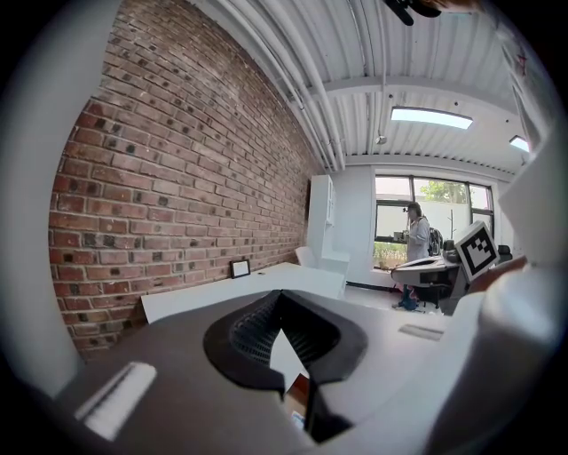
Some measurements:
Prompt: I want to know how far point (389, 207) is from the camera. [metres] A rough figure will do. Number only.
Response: 2.84

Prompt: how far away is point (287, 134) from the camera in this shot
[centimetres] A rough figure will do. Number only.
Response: 134

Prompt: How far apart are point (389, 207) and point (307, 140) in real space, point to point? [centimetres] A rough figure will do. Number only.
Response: 263

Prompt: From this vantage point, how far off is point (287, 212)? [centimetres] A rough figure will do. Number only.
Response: 146

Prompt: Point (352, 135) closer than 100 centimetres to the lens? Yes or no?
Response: no

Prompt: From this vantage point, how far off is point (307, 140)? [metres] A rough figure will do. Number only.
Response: 1.90

